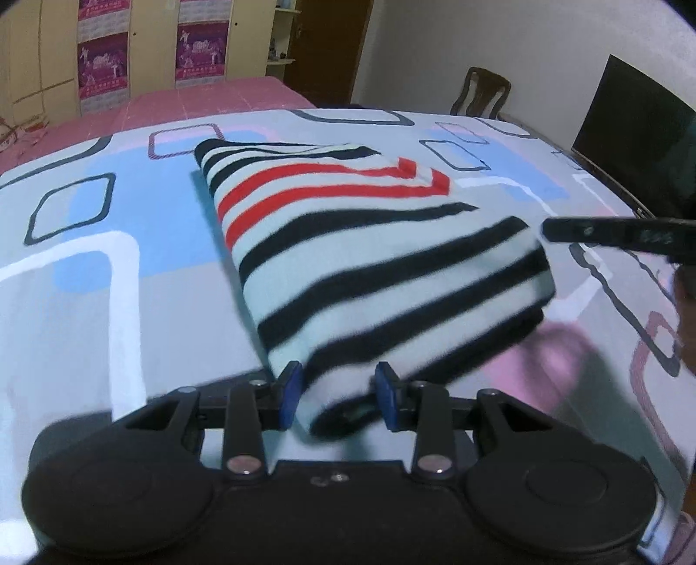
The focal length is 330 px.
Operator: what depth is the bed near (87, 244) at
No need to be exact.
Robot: 217 mm
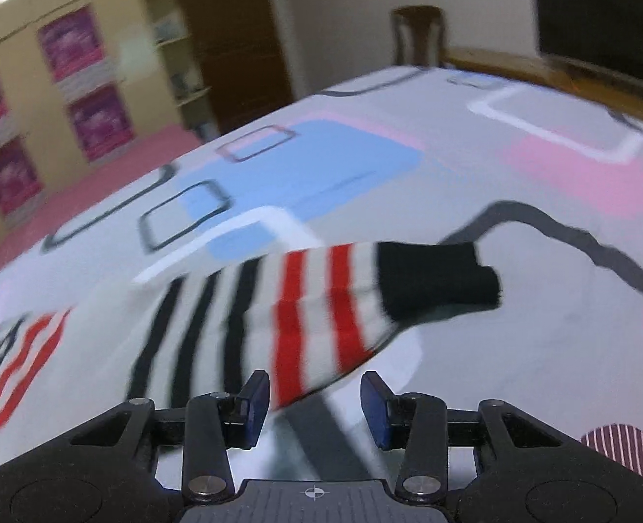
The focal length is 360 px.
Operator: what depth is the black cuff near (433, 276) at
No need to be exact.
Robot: 225 mm
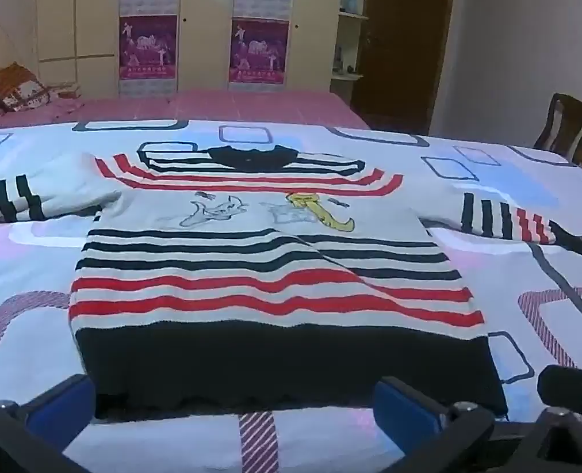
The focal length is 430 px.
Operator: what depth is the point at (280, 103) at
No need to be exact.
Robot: 2229 mm
